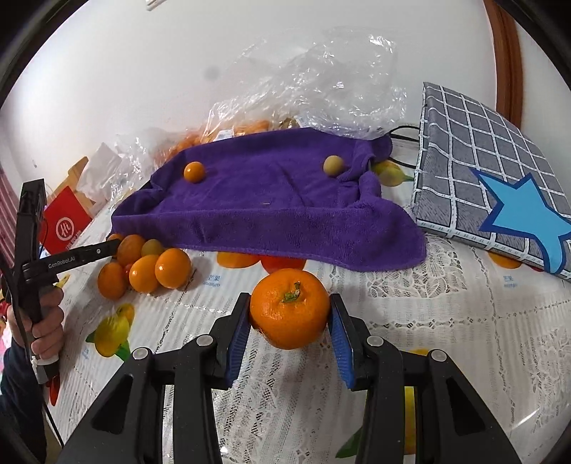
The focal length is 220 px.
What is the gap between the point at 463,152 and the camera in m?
0.193

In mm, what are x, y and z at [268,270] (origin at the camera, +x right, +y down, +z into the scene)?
(-16, 21, 172)

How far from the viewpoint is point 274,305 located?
9.8cm

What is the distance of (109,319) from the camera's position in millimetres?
157

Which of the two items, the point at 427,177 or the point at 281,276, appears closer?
the point at 281,276

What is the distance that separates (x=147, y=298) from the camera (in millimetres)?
172

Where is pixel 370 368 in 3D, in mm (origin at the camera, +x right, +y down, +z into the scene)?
(28, 43, 63)

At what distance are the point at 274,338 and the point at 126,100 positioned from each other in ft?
2.638

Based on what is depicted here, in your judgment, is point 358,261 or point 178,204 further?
point 178,204

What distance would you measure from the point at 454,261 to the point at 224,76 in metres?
0.498

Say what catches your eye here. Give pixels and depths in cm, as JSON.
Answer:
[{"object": "tangerine", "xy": [290, 309], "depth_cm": 9.7}, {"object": "towel", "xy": [271, 211], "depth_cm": 16.0}]

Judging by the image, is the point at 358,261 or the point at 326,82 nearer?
the point at 358,261

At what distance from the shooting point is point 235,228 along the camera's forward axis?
177mm

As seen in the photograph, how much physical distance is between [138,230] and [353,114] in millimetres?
327

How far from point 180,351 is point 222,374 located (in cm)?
1.8

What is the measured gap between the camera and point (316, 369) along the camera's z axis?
4.38 inches

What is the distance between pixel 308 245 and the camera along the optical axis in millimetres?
163

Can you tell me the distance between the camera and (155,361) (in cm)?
6.2
